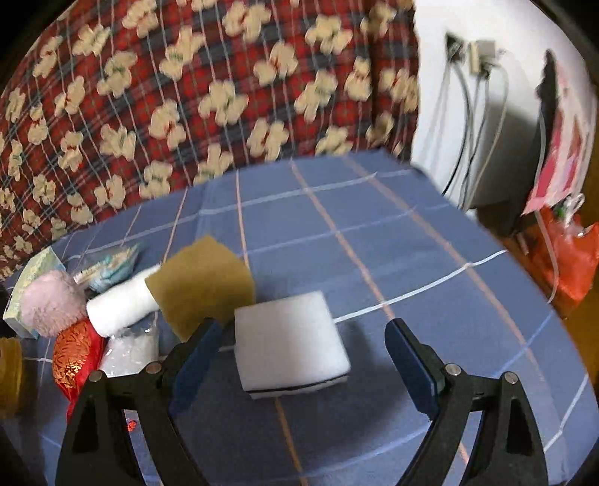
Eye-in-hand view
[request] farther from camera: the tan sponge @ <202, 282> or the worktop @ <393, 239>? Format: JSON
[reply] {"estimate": "worktop"}
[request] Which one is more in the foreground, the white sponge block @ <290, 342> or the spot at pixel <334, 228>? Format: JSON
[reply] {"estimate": "white sponge block @ <290, 342>"}
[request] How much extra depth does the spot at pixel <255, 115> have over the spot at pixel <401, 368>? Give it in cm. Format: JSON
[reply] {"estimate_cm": 21.3}
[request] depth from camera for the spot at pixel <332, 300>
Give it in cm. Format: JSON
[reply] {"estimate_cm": 16.6}
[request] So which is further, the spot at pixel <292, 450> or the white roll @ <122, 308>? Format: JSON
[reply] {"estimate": "white roll @ <122, 308>"}
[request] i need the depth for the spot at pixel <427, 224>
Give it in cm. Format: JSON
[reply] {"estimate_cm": 21.7}
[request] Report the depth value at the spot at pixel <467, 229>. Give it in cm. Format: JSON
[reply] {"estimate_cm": 20.7}
